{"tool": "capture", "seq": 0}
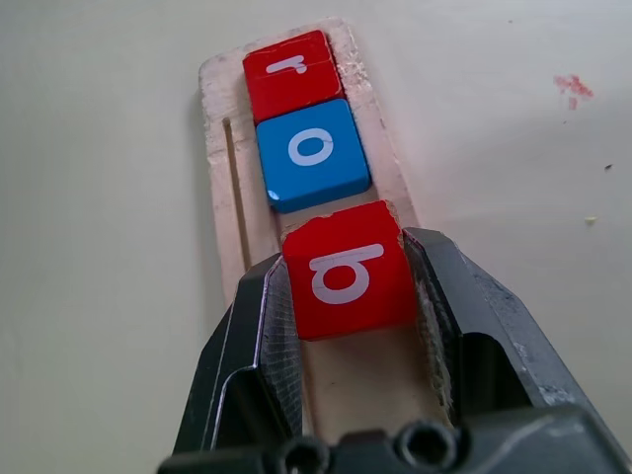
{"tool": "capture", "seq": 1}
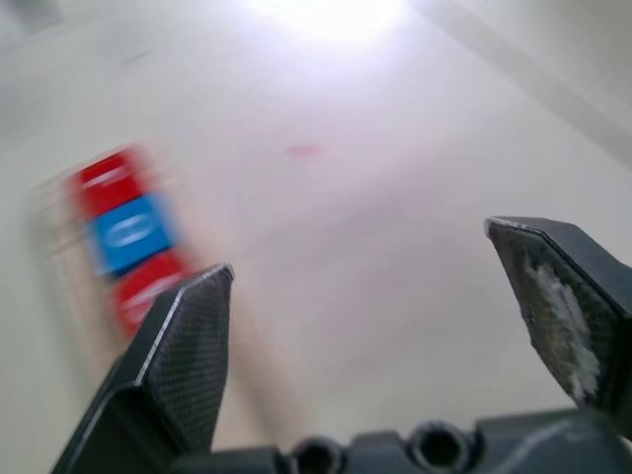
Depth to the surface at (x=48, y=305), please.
7.1 inches.

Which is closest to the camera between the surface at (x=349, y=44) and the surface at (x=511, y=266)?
the surface at (x=511, y=266)

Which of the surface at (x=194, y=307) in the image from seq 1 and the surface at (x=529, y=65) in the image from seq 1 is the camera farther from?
The surface at (x=529, y=65) in the image from seq 1 is further away.

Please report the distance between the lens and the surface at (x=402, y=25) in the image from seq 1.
About 10.8 inches.

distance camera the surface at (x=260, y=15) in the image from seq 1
About 11.2 inches.

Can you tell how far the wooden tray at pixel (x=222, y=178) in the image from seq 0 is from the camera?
I'd say 5.1 inches.

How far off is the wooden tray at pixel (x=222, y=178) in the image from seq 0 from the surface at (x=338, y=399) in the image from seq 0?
About 3.0 inches, straight-line.

